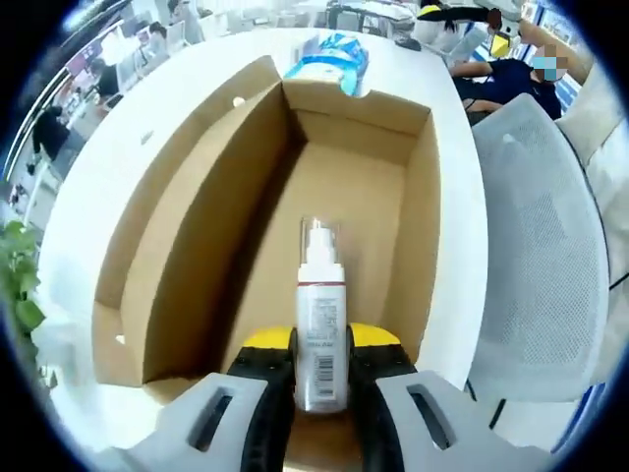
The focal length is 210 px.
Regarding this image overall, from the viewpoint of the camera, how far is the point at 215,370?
14.7 cm

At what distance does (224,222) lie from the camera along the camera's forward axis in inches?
6.12

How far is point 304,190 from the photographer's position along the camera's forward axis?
0.715ft

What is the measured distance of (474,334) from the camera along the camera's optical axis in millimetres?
164

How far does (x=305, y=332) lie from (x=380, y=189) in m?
0.173

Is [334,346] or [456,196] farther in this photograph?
[456,196]

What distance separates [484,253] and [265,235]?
0.838 ft

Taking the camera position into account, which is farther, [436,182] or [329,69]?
[329,69]

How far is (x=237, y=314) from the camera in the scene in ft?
0.564

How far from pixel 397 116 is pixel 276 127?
12.4 cm

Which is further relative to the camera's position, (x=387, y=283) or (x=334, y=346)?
(x=387, y=283)

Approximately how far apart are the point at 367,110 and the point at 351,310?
0.629 ft

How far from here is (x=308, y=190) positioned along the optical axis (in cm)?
21.8

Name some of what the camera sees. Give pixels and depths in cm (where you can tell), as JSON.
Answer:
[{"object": "open brown cardboard box", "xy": [197, 246], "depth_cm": 12.8}, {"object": "grey mesh chair", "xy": [541, 246]}, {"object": "white pump bottle", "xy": [320, 315], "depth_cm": 10.7}]

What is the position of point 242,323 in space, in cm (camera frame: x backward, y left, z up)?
(-16.9, 7.3, -8.2)

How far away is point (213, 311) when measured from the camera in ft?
0.516

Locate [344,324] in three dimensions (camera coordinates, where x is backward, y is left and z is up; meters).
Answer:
(-0.106, -0.012, -0.049)

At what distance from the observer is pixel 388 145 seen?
21.3 centimetres
